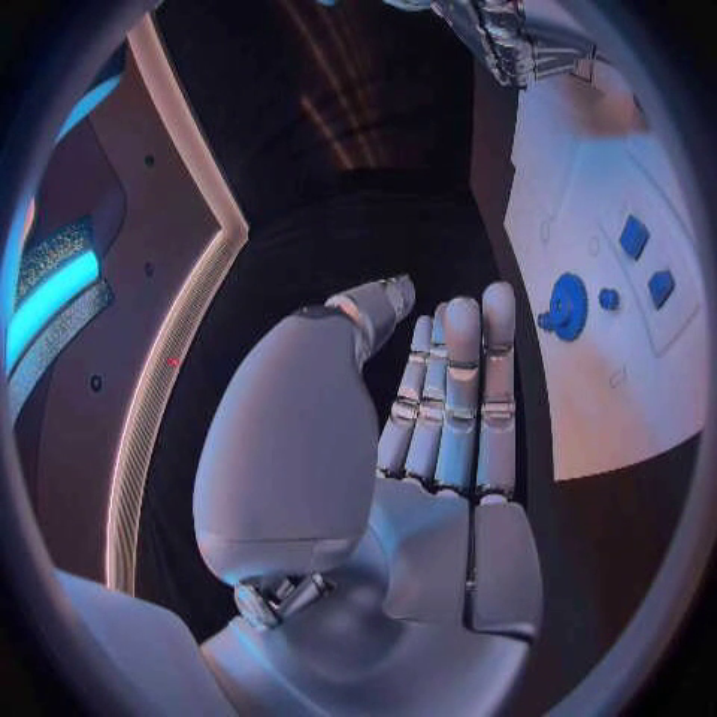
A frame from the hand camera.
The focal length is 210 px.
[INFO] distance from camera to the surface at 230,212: 139.2 cm
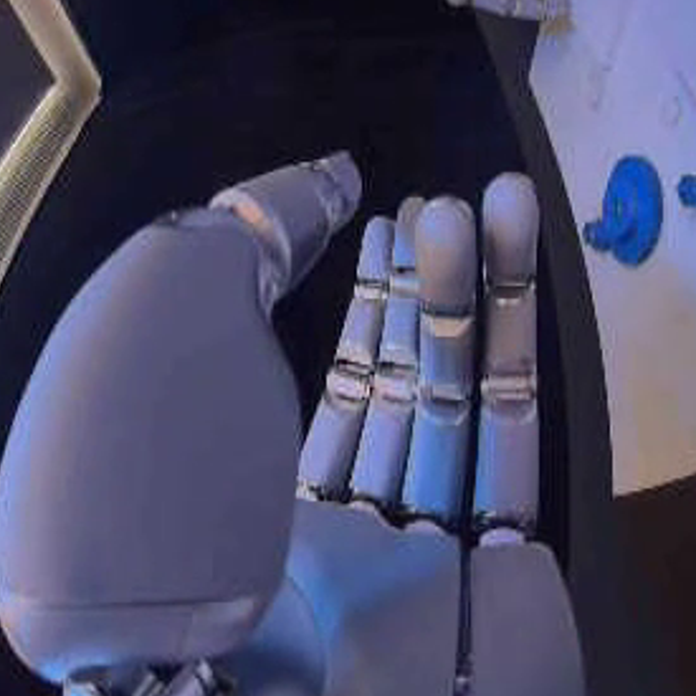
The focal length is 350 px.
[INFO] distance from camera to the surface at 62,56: 104.2 cm
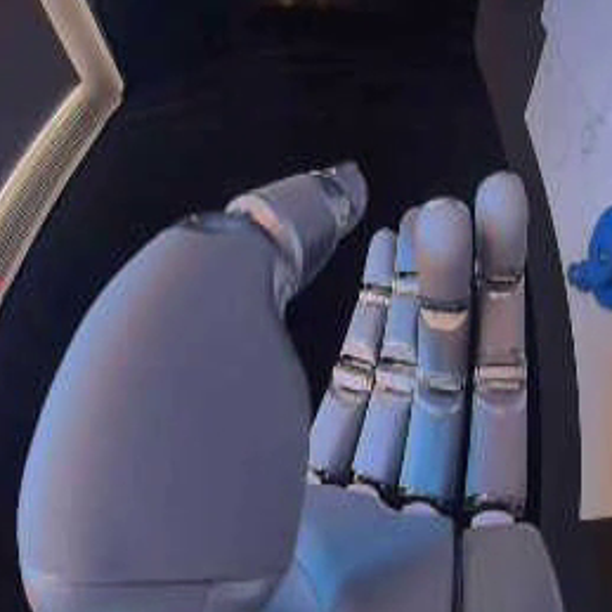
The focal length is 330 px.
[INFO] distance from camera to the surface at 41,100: 111.0 cm
